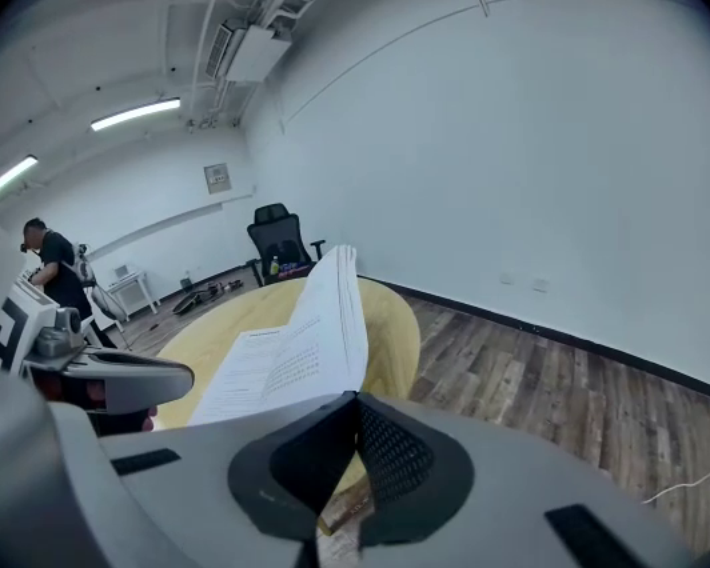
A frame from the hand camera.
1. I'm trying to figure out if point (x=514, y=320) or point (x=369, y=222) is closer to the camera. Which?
point (x=514, y=320)
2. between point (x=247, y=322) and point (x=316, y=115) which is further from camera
point (x=316, y=115)
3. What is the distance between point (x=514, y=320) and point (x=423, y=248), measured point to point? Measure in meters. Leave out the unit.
0.88
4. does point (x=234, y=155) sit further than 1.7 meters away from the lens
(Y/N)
Y
